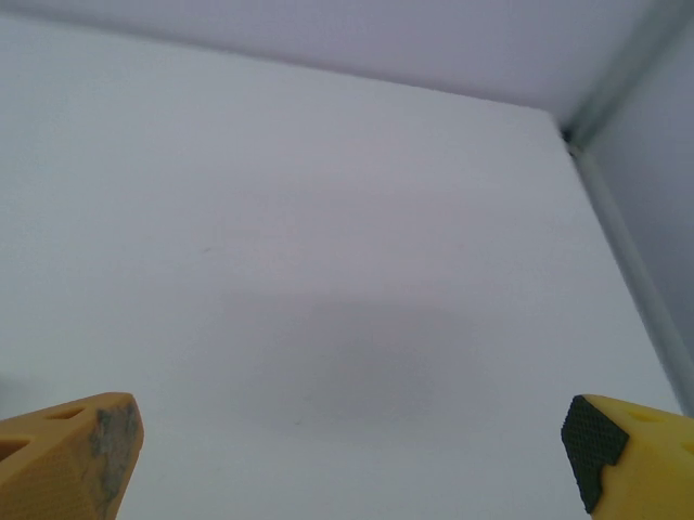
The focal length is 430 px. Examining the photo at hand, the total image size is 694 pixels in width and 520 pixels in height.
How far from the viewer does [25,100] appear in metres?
0.35

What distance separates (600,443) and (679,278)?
0.43m

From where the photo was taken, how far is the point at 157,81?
40.5 cm

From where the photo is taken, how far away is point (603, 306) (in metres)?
0.35

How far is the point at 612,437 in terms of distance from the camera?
0.258ft

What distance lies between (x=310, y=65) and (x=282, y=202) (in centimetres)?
22.8

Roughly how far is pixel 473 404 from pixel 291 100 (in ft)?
1.09

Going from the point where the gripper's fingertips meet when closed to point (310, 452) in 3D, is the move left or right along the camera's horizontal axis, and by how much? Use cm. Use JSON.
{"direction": "left", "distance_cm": 2.3}

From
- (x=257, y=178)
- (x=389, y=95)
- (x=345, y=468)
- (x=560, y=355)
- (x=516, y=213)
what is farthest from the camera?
(x=389, y=95)

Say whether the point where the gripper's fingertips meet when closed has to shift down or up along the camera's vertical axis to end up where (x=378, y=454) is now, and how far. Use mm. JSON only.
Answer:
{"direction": "down", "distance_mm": 80}

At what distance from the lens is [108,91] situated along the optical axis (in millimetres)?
382

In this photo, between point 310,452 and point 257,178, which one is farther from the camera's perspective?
point 257,178

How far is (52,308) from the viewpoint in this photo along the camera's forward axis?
0.26 meters

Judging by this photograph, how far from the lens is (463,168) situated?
424 mm

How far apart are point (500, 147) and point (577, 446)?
1.375 ft

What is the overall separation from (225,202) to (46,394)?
0.17m

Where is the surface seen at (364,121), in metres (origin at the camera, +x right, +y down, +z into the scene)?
(0.016, -0.142, 0.435)

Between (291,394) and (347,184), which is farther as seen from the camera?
(347,184)

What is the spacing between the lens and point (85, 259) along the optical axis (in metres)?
0.28

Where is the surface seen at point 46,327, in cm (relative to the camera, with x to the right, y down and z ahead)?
(-18.2, 4.1, 25.2)

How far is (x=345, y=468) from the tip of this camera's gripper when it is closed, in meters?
0.17

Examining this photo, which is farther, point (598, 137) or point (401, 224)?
point (598, 137)

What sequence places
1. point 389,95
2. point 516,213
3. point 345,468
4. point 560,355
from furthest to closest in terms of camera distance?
point 389,95 > point 516,213 > point 560,355 > point 345,468

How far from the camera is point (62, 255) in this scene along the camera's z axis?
11.05 inches

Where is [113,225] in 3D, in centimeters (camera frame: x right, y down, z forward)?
(-16.9, -2.4, 30.2)

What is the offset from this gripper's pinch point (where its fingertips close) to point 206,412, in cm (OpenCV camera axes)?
(-8.3, 5.3, 14.9)

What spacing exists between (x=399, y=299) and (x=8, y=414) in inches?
9.58
